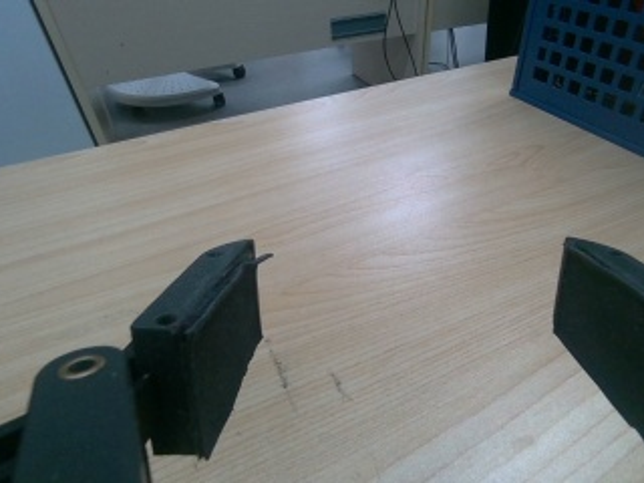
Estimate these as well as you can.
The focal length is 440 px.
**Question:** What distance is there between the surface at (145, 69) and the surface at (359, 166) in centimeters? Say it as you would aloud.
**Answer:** one hundred eighteen centimetres

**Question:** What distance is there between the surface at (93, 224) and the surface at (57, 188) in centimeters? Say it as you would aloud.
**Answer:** six centimetres

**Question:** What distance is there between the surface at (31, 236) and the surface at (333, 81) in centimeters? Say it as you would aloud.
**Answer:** one hundred eighty centimetres

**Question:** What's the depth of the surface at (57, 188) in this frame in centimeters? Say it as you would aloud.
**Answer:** thirty-four centimetres

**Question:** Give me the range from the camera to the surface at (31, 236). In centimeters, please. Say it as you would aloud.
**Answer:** twenty-nine centimetres

